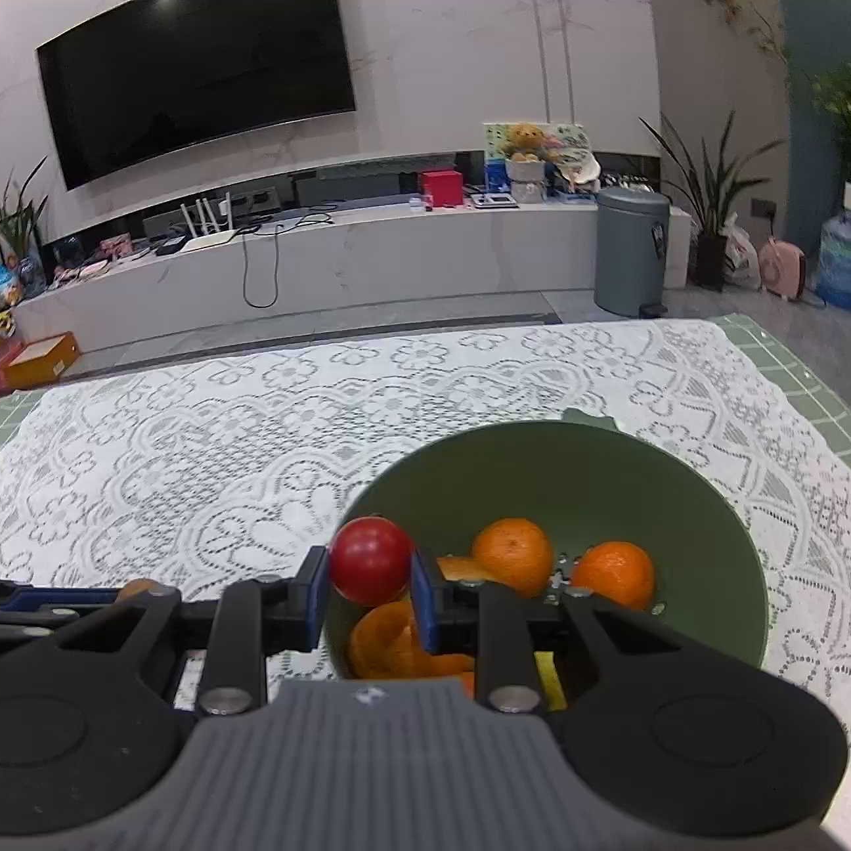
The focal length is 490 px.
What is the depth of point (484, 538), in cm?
26.5
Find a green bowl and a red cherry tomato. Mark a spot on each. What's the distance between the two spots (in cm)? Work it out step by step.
Green bowl: at (592, 484), depth ~ 26.1 cm
Red cherry tomato: at (370, 552), depth ~ 14.2 cm
Offset across the image ~ 12.7 cm
Depth offset = 26.1 - 14.2 = 11.9 cm
Straight-line distance = sqrt(offset across the image**2 + depth offset**2) = sqrt(12.7**2 + 11.9**2) = 17.4 cm
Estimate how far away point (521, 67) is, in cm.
136.1
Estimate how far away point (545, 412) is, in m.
0.405
